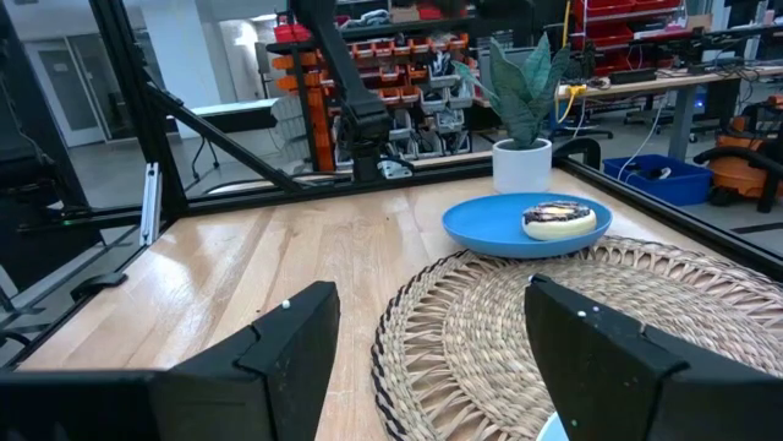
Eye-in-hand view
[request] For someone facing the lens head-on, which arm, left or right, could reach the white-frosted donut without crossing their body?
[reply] left
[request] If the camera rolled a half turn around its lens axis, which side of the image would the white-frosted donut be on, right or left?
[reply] left
